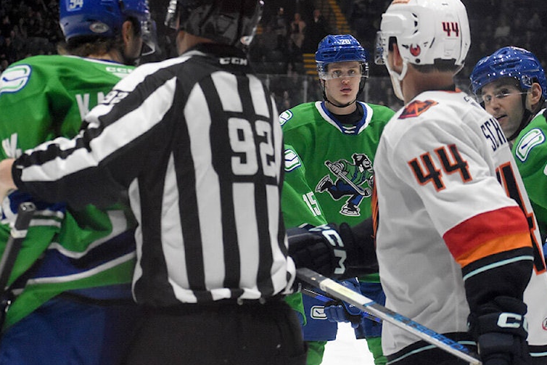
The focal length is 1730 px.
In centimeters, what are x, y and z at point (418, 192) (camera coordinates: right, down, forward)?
(27, 2, 319)

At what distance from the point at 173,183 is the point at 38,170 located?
230 millimetres

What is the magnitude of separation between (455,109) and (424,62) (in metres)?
0.27

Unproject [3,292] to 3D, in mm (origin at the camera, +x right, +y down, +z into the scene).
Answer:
(-493, 201, 3170)

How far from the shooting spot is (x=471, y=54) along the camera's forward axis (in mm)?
28911

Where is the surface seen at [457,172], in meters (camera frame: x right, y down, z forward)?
(0.33, -0.02, 3.11)

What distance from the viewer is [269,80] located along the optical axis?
2075 cm

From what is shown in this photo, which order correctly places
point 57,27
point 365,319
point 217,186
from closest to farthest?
point 217,186 < point 365,319 < point 57,27

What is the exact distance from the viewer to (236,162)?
3005 millimetres

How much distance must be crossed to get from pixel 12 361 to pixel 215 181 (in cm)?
56

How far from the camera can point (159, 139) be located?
287cm

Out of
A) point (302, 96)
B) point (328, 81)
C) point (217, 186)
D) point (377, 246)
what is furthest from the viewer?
point (302, 96)

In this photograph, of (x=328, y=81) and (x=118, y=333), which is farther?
(x=328, y=81)

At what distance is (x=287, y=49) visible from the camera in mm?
29124

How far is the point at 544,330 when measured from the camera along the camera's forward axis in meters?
3.52

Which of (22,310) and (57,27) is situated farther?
(57,27)

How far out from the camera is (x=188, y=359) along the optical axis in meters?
2.92

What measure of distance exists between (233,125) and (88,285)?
45 centimetres

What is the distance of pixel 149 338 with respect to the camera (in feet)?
9.68

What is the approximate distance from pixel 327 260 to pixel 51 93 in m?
1.00

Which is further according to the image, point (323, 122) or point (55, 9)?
point (55, 9)

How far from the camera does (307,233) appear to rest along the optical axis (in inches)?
155

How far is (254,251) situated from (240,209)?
0.27 feet
